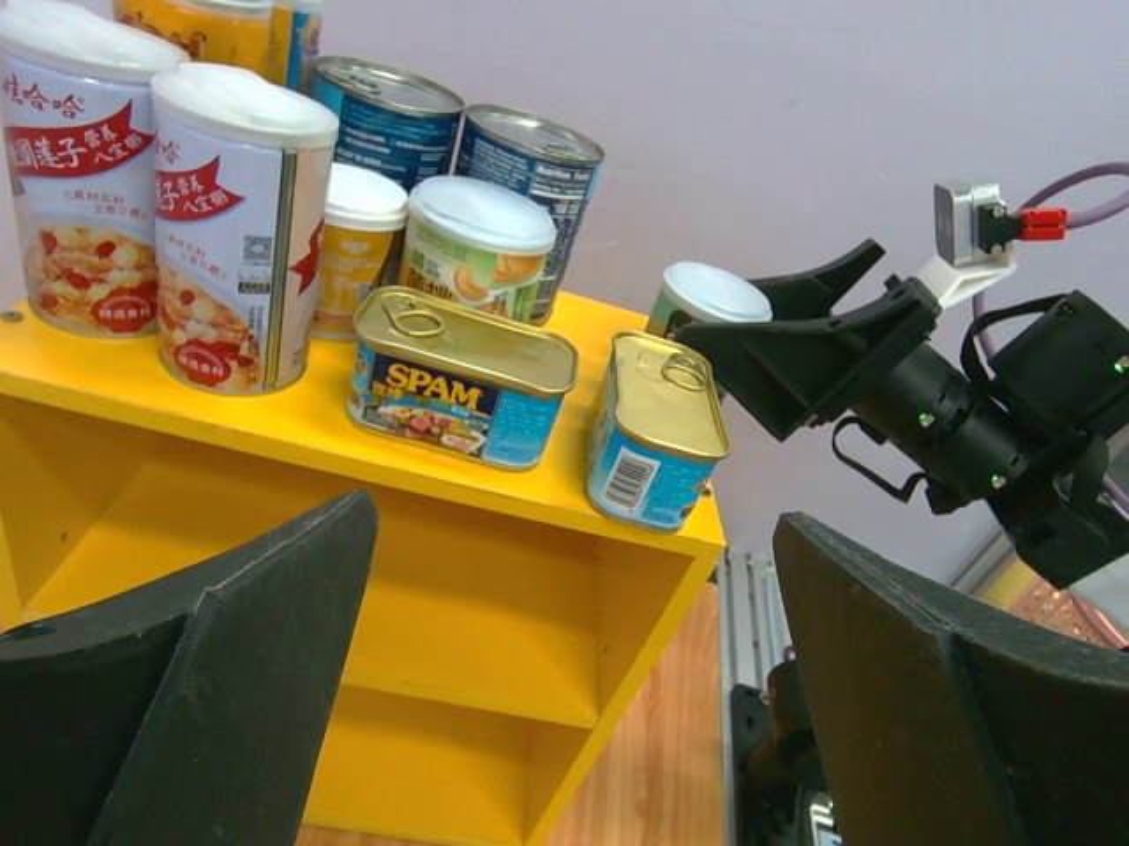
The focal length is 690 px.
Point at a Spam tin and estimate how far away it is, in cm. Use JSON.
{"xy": [452, 378], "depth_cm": 29.7}
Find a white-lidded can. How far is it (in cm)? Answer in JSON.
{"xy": [366, 207], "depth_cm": 33.3}
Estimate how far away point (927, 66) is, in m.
0.58
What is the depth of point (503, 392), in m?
0.30
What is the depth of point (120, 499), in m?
0.43
